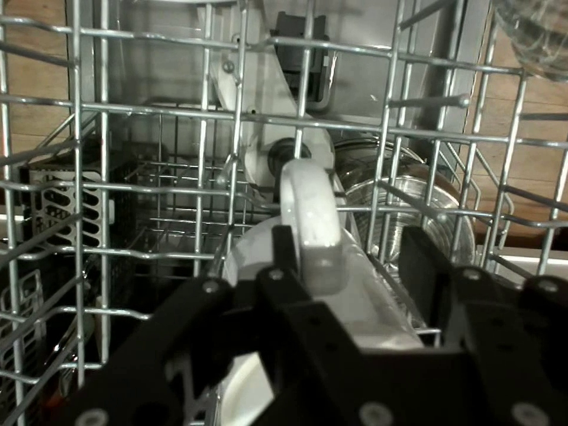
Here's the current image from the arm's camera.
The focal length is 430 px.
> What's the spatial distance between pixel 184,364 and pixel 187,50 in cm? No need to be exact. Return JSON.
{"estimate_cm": 60}
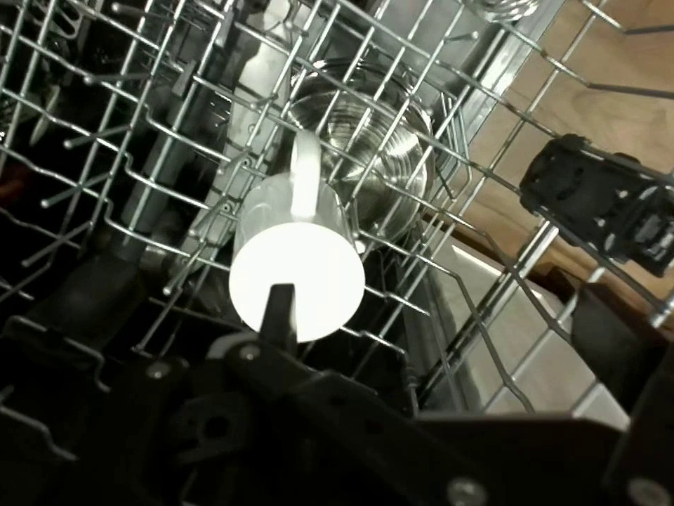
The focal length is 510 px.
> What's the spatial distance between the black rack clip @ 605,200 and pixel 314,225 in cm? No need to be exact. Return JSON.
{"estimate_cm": 16}
